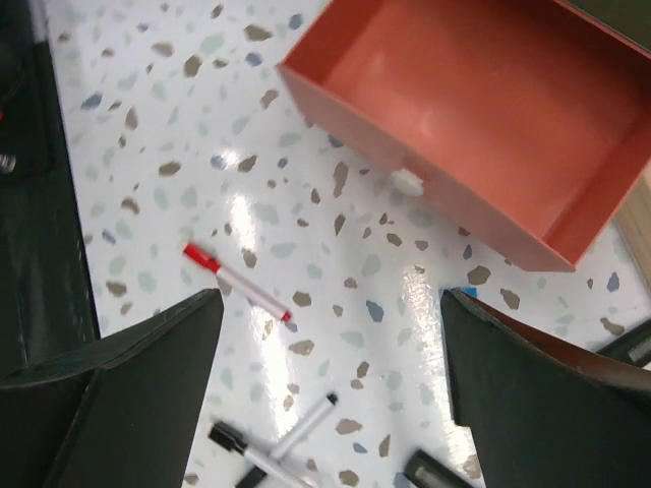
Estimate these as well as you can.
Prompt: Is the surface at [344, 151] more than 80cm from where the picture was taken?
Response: nope

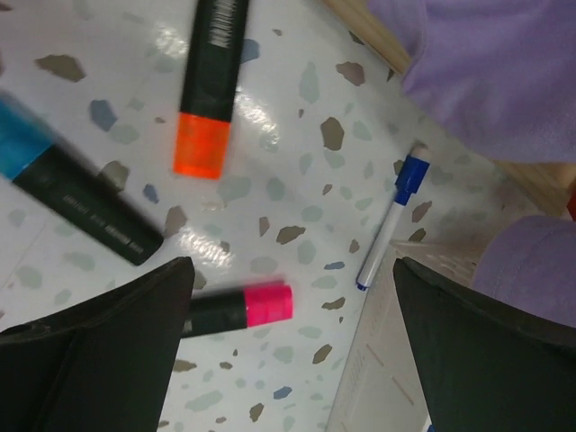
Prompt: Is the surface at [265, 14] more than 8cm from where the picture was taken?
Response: yep

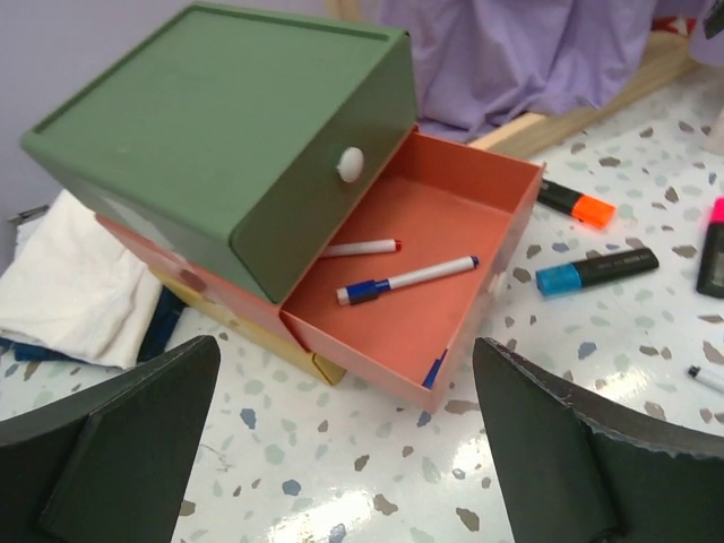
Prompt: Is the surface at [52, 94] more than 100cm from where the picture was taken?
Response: nope

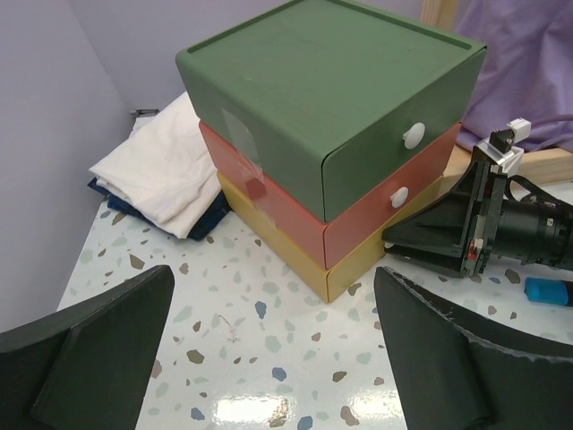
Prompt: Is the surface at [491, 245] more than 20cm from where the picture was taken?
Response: yep

